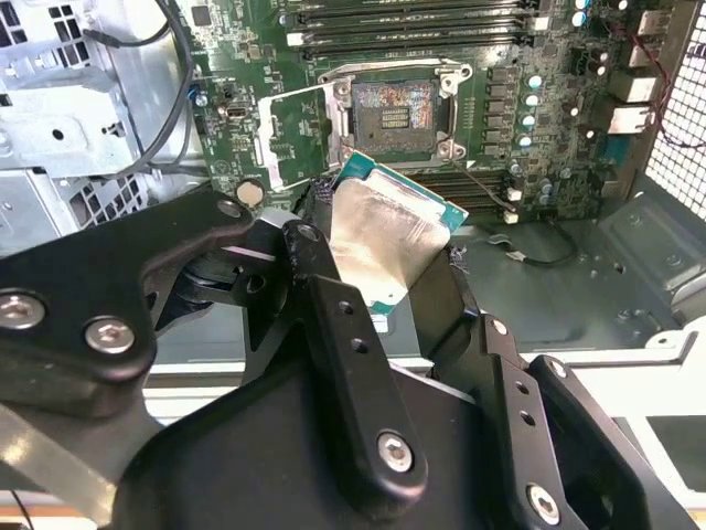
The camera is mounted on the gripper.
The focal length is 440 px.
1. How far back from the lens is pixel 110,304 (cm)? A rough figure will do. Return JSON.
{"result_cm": 7}
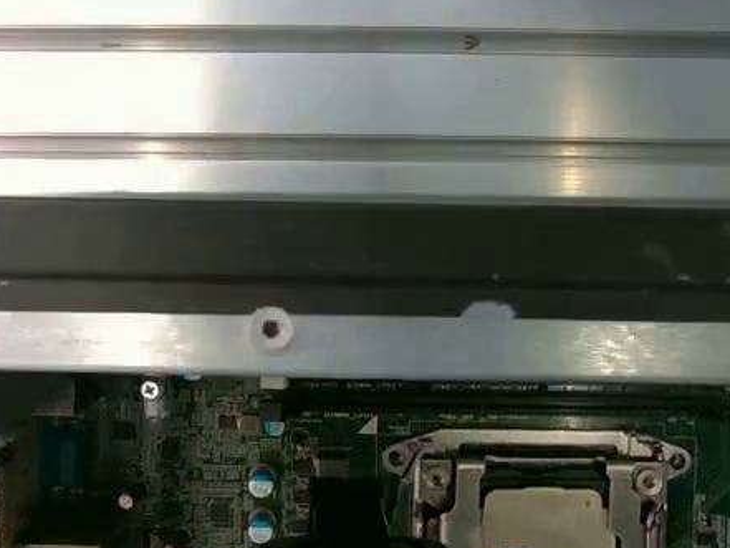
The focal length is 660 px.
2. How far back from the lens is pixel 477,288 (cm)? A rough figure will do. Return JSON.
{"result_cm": 7}
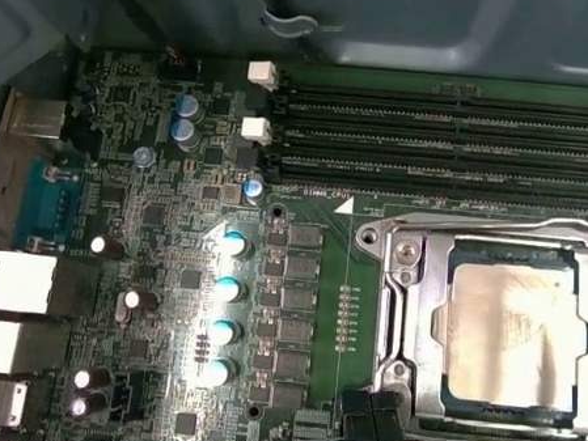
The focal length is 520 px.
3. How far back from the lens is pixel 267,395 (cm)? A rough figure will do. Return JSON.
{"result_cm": 17}
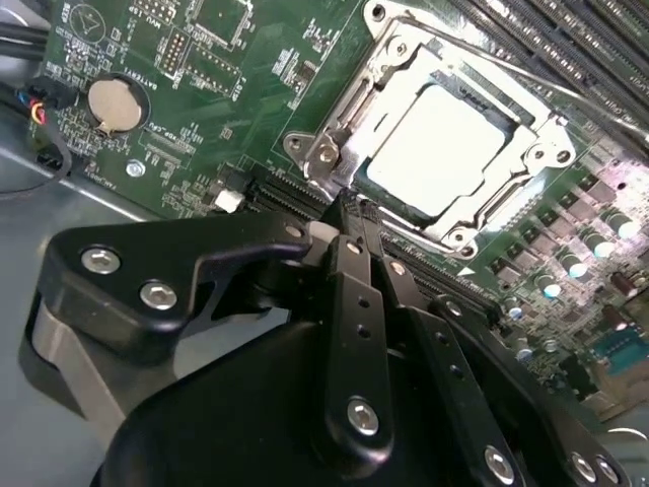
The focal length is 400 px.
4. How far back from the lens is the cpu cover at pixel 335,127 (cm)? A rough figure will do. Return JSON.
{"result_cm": 15}
